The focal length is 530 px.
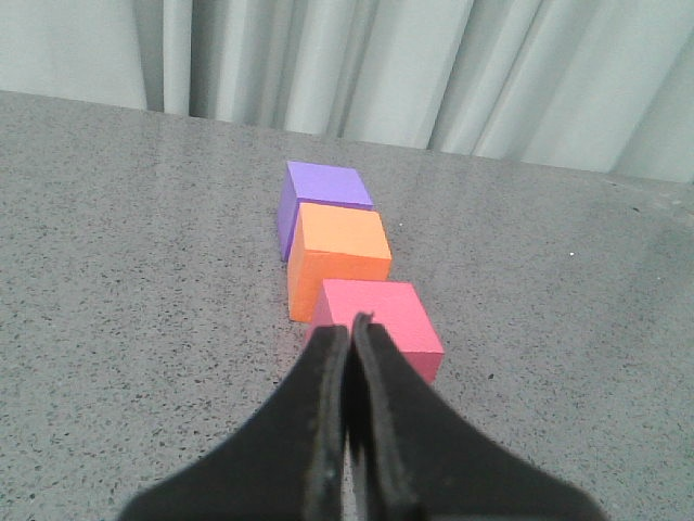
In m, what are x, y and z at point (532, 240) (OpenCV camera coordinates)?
(0.192, 0.004, 0.555)

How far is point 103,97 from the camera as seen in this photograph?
0.580m

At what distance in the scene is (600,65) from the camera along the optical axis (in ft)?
2.335

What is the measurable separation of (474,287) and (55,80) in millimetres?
475

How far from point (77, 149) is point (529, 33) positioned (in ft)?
1.730

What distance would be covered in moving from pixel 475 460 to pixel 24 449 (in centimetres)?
25.7

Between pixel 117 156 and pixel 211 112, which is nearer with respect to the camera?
pixel 117 156

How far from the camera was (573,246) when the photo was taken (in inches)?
22.24

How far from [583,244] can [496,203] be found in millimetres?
102

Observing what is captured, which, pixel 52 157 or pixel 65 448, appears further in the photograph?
pixel 52 157

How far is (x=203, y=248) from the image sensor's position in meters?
0.410

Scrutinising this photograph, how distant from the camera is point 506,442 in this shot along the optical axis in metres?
0.321

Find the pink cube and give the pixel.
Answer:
[386, 320]

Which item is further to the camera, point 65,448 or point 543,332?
point 543,332

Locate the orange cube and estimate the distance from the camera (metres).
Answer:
(338, 262), 0.341 metres

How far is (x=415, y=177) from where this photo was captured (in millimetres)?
618

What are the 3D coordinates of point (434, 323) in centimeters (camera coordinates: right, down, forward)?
(6.5, 6.6, 40.0)

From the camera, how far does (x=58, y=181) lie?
1.438ft

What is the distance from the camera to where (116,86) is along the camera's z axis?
0.578 metres
